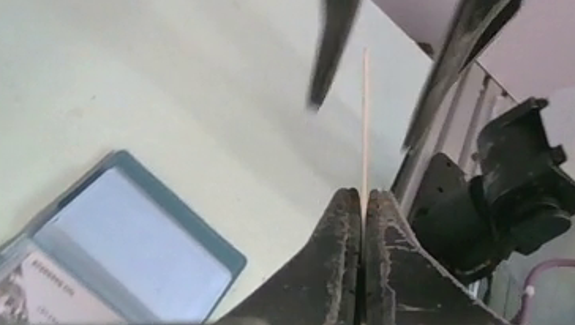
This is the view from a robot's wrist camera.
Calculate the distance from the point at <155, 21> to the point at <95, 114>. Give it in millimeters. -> Around 106 millimeters, point to point.
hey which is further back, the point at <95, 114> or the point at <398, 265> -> That would be the point at <95, 114>.
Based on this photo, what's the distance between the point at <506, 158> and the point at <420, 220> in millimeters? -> I'd say 103 millimeters.
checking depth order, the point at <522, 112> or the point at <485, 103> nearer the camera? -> the point at <522, 112>
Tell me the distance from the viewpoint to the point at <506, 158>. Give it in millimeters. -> I'd estimate 472 millimeters.
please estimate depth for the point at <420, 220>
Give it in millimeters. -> The camera is 550 millimeters from the point at <420, 220>.
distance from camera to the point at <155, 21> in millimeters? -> I'd estimate 506 millimeters.
